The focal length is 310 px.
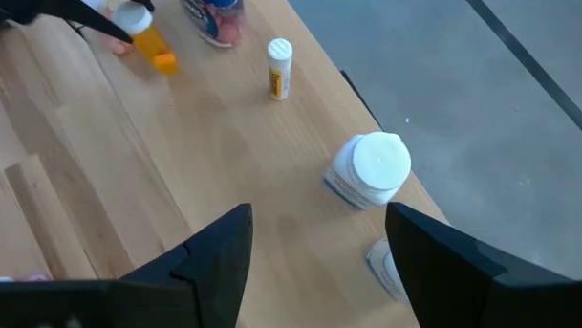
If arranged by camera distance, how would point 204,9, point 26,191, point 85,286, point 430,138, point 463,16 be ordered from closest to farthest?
point 85,286
point 204,9
point 26,191
point 430,138
point 463,16

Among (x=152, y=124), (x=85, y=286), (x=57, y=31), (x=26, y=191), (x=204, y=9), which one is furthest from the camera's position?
(x=57, y=31)

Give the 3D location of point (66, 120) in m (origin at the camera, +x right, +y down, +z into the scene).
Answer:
(-0.315, -0.060, 0.432)

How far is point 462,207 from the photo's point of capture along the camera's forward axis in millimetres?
1296

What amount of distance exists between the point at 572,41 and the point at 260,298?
80.73 inches

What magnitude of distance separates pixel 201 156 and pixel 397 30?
4.891ft

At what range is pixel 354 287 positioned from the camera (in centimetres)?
26.2

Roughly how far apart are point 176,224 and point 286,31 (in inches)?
10.96

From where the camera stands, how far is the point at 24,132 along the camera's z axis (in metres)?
0.425

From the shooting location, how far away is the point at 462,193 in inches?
51.58

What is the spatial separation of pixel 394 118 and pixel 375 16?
53.2cm

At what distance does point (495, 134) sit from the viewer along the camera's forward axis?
138.0cm

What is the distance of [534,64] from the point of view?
147.6cm

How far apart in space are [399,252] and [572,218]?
171.3cm

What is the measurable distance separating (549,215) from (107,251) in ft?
5.350

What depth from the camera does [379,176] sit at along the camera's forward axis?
0.196 metres

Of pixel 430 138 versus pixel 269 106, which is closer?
pixel 269 106

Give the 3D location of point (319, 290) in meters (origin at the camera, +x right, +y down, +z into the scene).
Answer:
(0.024, 0.106, 0.260)

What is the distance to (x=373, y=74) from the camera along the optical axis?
1.424 m

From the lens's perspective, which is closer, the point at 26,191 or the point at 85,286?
the point at 85,286

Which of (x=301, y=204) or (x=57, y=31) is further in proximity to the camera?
(x=57, y=31)

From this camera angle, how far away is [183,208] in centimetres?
26.8

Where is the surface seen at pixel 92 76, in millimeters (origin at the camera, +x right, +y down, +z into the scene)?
(-291, -127, 450)
